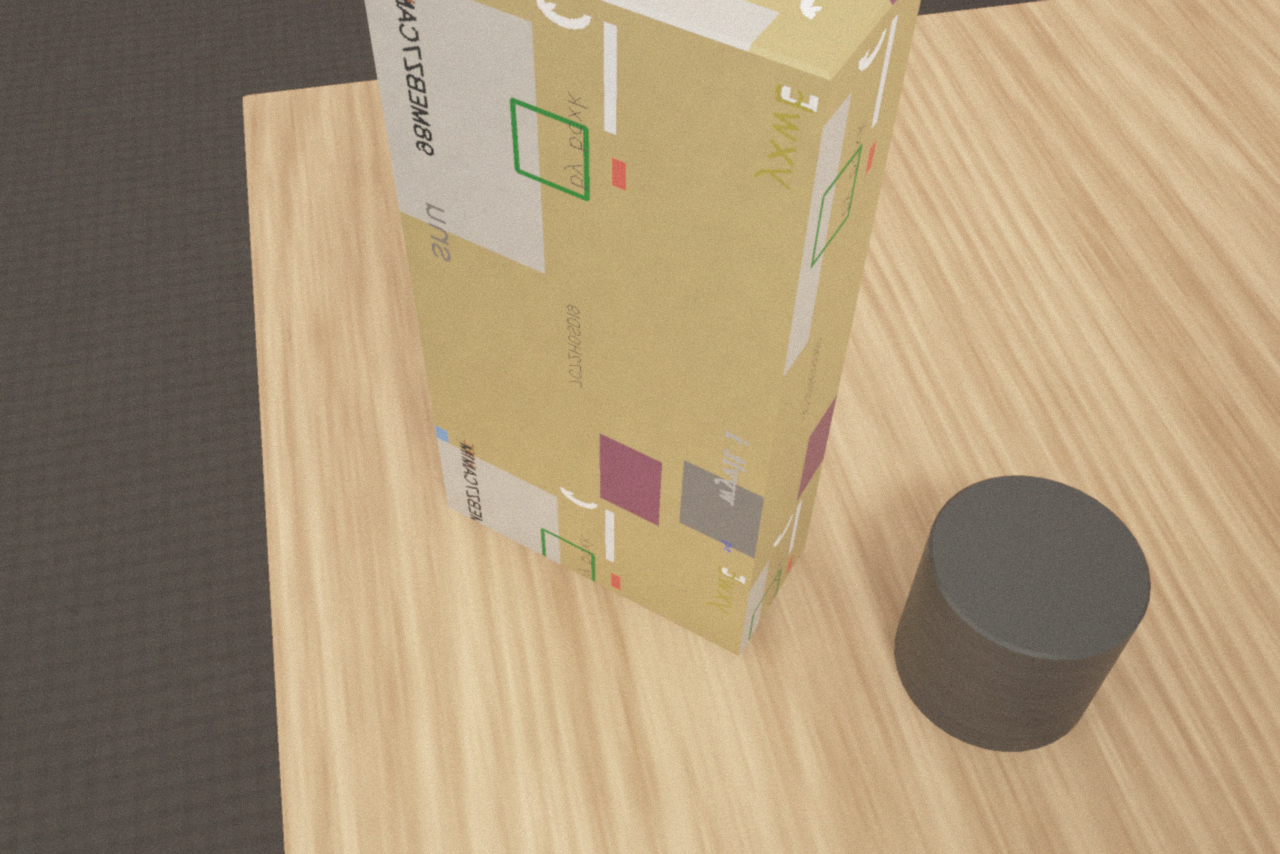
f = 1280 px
The estimated depth of the cylinder from the camera is 268 millimeters.
The true width of the cylinder is 45 millimeters.
